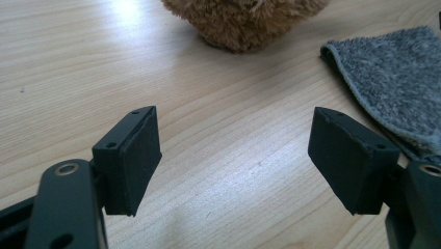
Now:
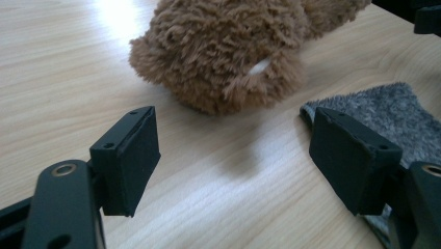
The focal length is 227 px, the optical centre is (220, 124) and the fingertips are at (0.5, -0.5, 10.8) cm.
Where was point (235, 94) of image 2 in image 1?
[262, 12]
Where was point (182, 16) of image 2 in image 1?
out of view
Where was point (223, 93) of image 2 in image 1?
[250, 13]
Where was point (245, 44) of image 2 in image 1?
out of view
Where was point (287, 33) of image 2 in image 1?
out of view
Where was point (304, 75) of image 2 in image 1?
out of view
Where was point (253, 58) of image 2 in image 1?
out of view
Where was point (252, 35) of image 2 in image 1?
out of view
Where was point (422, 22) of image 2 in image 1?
out of view
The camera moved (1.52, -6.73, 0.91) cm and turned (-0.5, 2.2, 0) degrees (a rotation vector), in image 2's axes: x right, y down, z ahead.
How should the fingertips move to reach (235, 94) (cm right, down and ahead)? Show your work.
Same point in image 1: (262, 12)
Lens distortion: small
Corrected for the turn = (262, 12) rotated by (0.5, -2.2, 0) degrees = (253, 10)
Disparity in y = 10 - 94 = -84 px
Pixels from centre = 10 - 124 = -114 px
Depth = (focal length * move down - pixels from centre * move ahead) / disparity = (227 * (-6.73) - (-114) * 0.91) / (-84) = (-1527.71 - (-103.74)) / (-84) = -1423.97 / (-84) = 17.0 cm
Right of the camera = (x - centre x) * depth / focal length = (235 - 220) * 17.0 / 227 = 1.1 cm
Down from the camera = (y - centre y) * depth / focal length = (94 - 124) * 17.0 / 227 = -2.2 cm
Offset = (right, down, depth) - fingertips = (1.1, -2.2, 17.0) - (0.5, -0.5, 10.8) = (0.6, -1.7, 6.2) cm
Between the fingers? no
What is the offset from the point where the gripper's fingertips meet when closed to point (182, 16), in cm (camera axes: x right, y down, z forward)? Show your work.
Same point in image 1: out of view, so can't triangulate
Estimated depth ≈ 16.1 cm
Right of the camera = (x - centre x) * depth / focal length = (182 - 220) * 16.1 / 227 = -2.7 cm
Down from the camera = (y - centre y) * depth / focal length = (16 - 124) * 16.1 / 227 = -7.7 cm
Offset = (right, down, depth) - fingertips = (-2.7, -7.7, 16.1) - (0.5, -0.5, 10.8) = (-3.2, -7.2, 5.3) cm
Between the fingers? no
